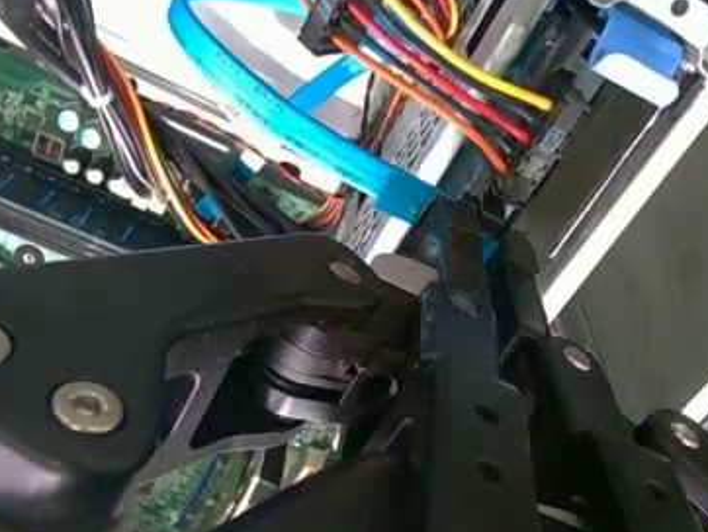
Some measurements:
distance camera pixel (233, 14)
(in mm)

299 millimeters

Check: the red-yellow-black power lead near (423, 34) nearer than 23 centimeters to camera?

yes

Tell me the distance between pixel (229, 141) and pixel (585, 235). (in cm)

13.9 centimeters

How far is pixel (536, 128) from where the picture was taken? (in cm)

14.7 centimeters

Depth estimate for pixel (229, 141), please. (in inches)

10.4 inches

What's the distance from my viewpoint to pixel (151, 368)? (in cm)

7.8 centimeters

